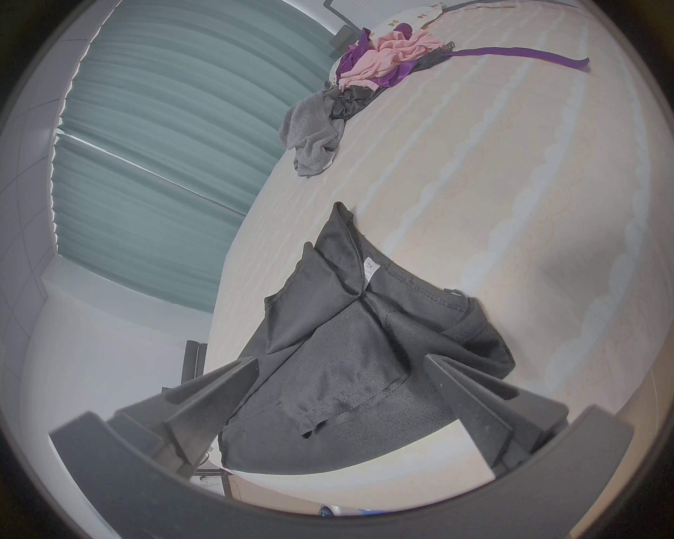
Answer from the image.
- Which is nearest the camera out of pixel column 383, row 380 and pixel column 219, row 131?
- Pixel column 383, row 380
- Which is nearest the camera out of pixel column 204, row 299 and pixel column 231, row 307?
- Pixel column 231, row 307
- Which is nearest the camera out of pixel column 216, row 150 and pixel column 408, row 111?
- Pixel column 408, row 111
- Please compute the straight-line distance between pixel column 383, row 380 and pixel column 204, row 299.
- Approximately 105.5 inches
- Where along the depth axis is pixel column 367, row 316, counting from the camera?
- Approximately 5.6 inches
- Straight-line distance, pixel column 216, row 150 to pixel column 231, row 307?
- Approximately 52.8 inches
